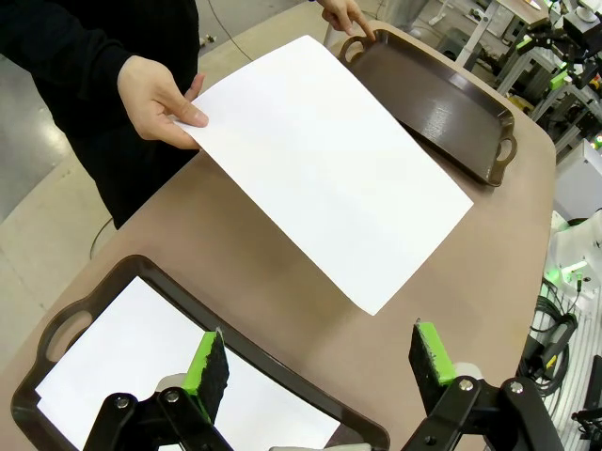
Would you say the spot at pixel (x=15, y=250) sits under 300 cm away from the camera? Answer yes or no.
yes

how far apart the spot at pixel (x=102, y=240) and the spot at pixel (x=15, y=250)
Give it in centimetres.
Just about 51 cm.

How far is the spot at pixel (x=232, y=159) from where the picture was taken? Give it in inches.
Close to 12 in.

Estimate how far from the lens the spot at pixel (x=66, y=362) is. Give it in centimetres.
32 cm from the camera.

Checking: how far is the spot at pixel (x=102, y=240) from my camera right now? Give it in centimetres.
The camera is 132 cm from the spot at pixel (x=102, y=240).

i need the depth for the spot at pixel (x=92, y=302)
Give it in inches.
14 in.

